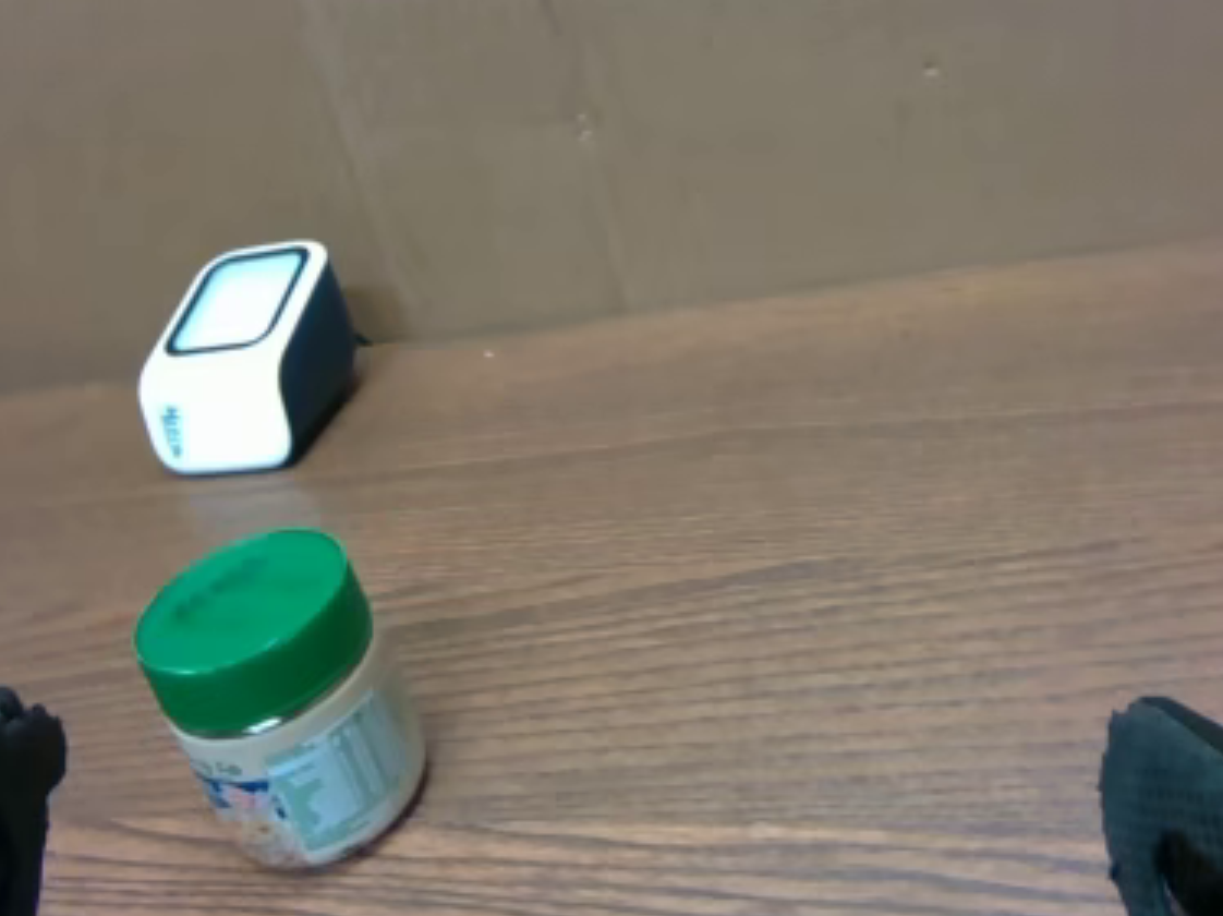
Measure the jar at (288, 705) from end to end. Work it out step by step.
Actual size ≈ 10.0 cm
Edges: (213, 554), (358, 844)
Size in the image = √((358 - 213)² + (844 - 554)²) = 324 px
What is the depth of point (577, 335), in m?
0.647
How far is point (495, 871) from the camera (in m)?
0.310
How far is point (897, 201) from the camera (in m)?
0.596
